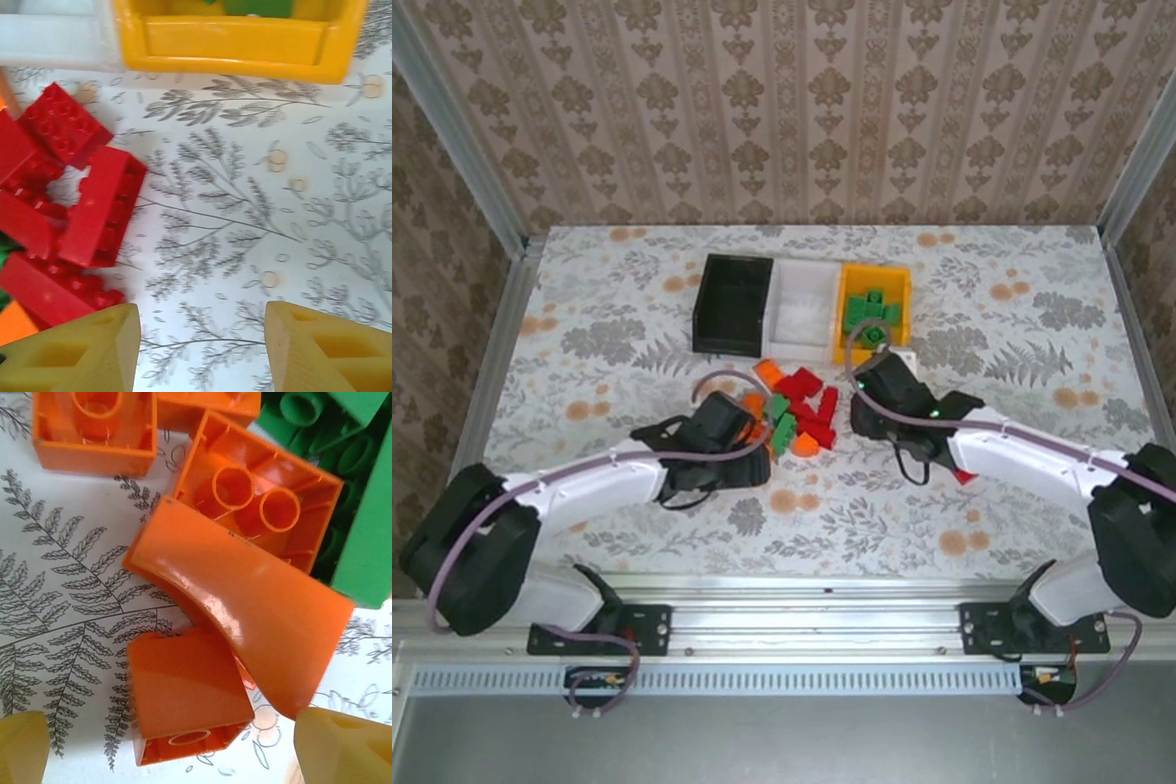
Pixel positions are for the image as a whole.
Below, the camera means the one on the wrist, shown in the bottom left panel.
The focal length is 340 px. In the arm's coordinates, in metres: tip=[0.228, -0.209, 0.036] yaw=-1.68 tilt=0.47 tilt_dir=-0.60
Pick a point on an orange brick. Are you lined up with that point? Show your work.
Orange brick: pixel (185, 695)
Spot straight below the gripper: (171, 724)
Error right in the picture ≈ 0.004 m
Error up in the picture ≈ 0.008 m
Picture right, in the arm's axes = (cos(yaw), sin(yaw)) = (cos(-1.68), sin(-1.68)) = (-0.109, -0.994)
Picture up, in the arm's axes = (-sin(yaw), cos(yaw)) = (0.994, -0.109)
Move = error right * picture right + error up * picture up = 0.004 * (-0.109, -0.994) + 0.008 * (0.994, -0.109) = (0.008, -0.005) m
New position = tip + move = (0.228, -0.209) + (0.008, -0.005) = (0.236, -0.214) m
Length of the move = sqrt(0.008^2 + (-0.005)^2) = 0.009 m
Lined up (within 0.02 m)? 0.009 < 0.02, so yes
